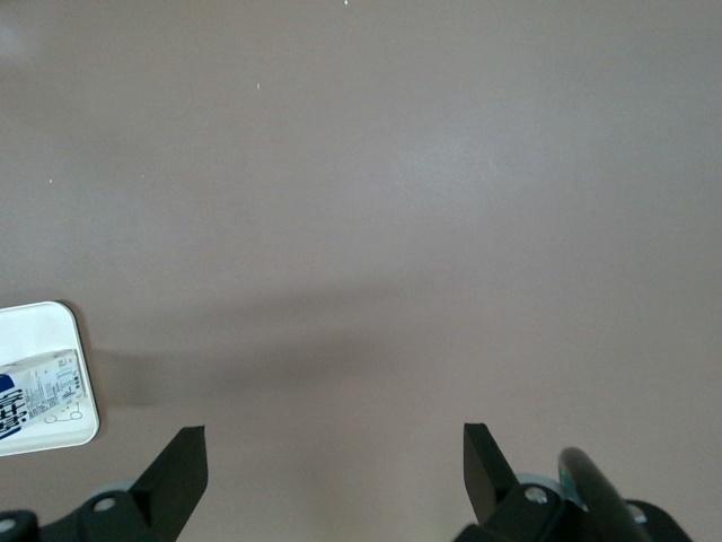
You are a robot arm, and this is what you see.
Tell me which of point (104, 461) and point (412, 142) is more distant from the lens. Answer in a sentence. Ranking point (104, 461) and point (412, 142) by depth, the farther comes out as point (104, 461).
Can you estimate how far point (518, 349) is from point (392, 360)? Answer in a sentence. The distance from point (392, 360) to point (518, 349) is 17.6 centimeters.
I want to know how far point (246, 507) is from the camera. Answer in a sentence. The distance from the camera to point (246, 507) is 66.2 centimeters.
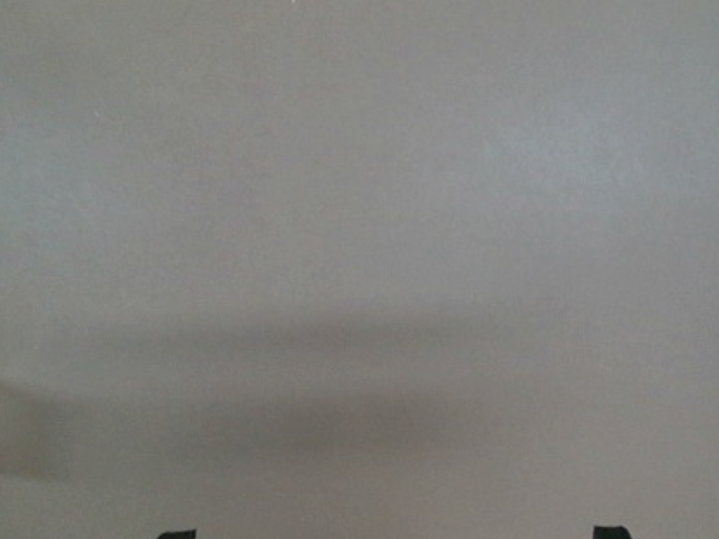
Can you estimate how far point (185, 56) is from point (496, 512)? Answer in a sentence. The distance from point (496, 512) to point (185, 56) is 49.4 centimeters.
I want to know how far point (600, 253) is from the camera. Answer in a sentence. The distance from the camera to point (600, 253) is 56.0 centimeters.
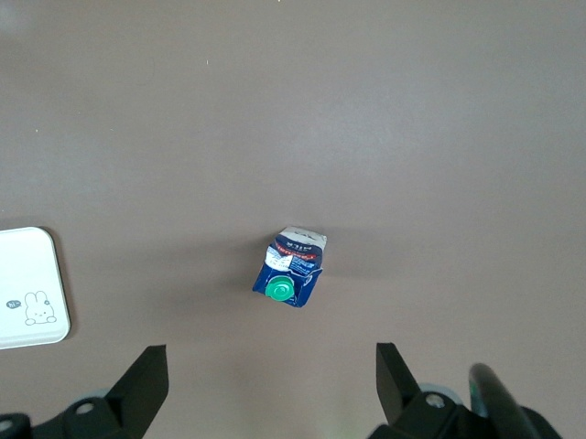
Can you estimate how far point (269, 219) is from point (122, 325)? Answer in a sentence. The distance from point (122, 325) to point (269, 219) is 34.7 centimeters.
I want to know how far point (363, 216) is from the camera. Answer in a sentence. The distance from the camera to point (363, 216) is 62.2 centimeters.
